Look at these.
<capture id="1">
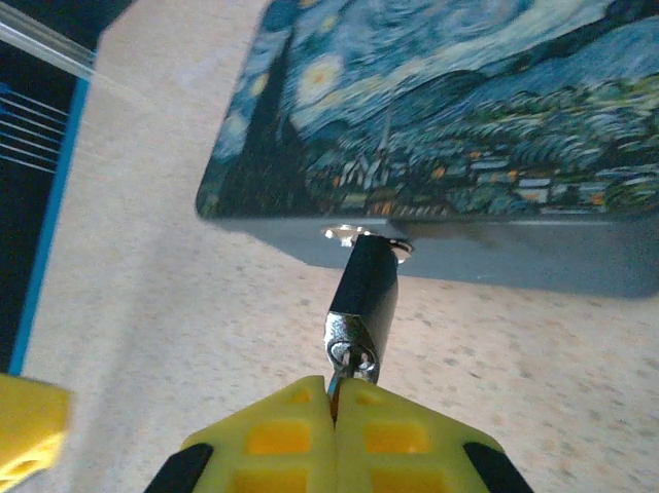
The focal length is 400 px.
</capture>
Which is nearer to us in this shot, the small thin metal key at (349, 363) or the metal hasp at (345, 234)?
small thin metal key
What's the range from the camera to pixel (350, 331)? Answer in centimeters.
9.5
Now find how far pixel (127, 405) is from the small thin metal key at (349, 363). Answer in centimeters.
33.9
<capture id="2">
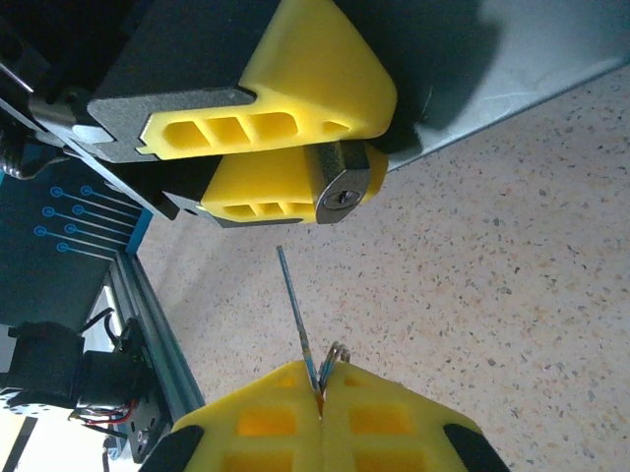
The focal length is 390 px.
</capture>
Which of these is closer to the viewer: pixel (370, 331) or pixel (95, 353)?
pixel (370, 331)
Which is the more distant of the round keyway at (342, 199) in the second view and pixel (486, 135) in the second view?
pixel (486, 135) in the second view
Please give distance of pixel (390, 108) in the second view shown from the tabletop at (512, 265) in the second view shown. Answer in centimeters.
13.7
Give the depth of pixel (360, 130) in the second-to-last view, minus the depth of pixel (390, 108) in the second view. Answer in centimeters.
3.0
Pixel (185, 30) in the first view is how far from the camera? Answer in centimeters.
45.3
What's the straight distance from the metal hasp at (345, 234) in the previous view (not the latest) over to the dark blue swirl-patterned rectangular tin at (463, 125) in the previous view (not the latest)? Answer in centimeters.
4.6
